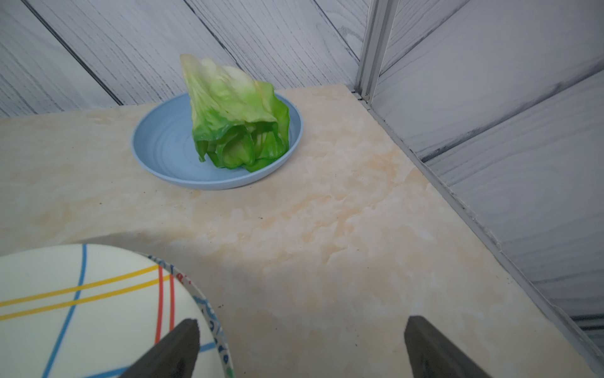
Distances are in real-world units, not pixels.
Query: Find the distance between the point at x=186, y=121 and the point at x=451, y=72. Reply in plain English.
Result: Straight line: 34.6 cm.
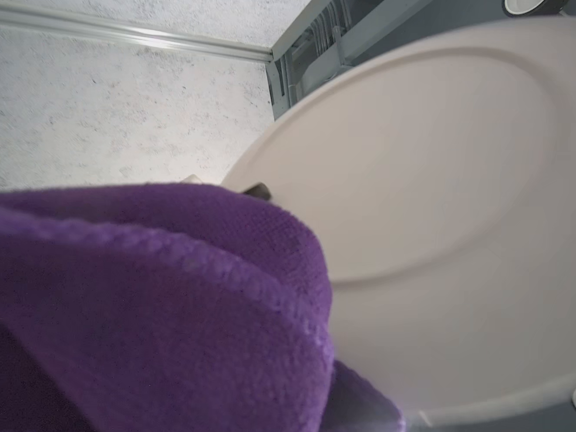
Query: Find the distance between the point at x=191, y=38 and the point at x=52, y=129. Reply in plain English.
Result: Straight line: 37.2 cm.
